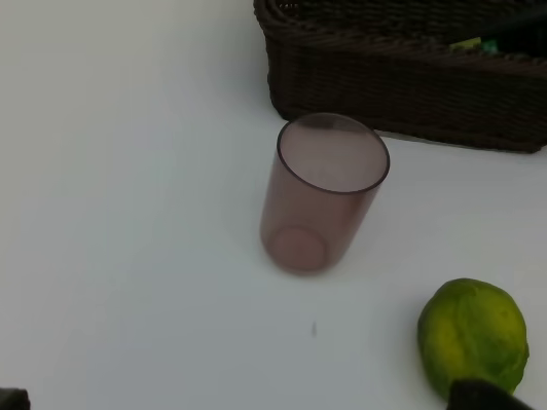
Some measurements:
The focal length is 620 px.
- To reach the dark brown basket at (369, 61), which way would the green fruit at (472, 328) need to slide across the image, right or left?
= left
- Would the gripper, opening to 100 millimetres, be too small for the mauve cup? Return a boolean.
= False
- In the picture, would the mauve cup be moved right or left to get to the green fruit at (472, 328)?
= right
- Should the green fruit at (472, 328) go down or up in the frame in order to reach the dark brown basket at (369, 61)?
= up
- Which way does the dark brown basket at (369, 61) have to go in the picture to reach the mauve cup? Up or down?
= down
